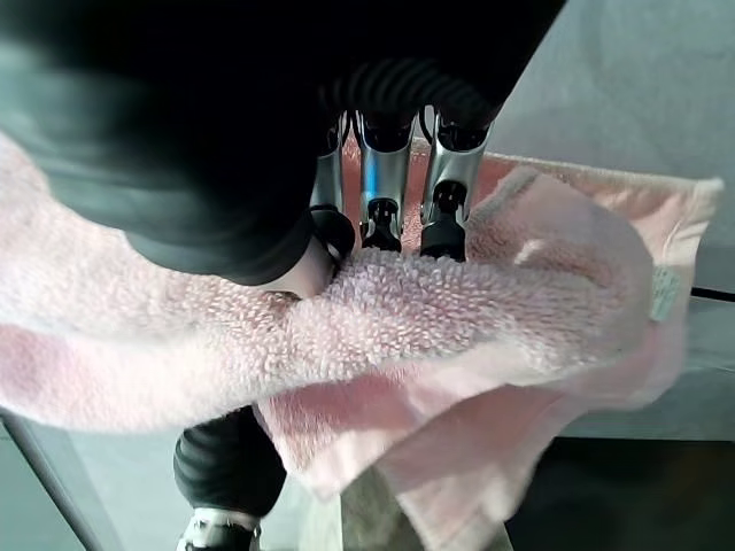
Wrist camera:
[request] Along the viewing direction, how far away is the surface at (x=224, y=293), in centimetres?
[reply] 11.1 centimetres
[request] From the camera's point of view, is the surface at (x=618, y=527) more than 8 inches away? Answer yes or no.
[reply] yes
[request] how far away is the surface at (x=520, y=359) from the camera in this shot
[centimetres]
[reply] 10.8 centimetres
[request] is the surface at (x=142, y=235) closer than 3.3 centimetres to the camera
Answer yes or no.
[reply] no
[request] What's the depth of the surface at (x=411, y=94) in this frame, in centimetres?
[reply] 7.5 centimetres
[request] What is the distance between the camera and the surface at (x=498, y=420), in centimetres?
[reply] 22.2 centimetres
